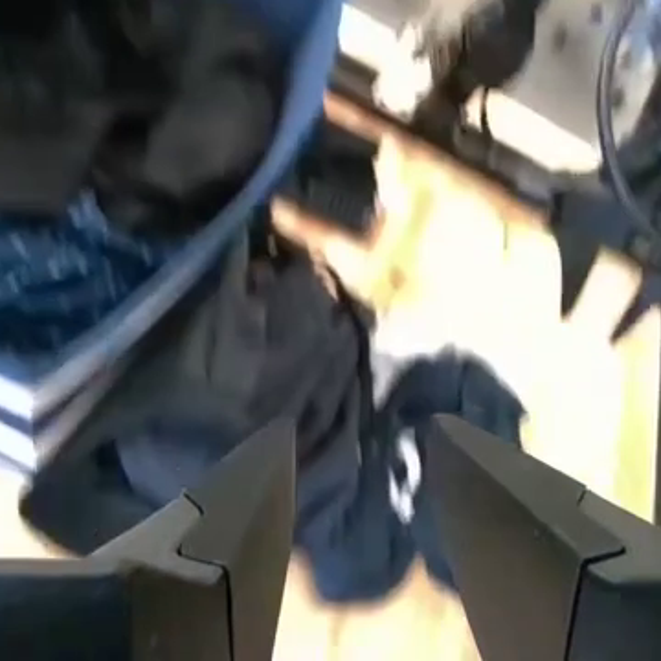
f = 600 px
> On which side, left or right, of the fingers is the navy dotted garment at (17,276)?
left
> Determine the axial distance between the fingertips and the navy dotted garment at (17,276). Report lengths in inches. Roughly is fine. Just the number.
8
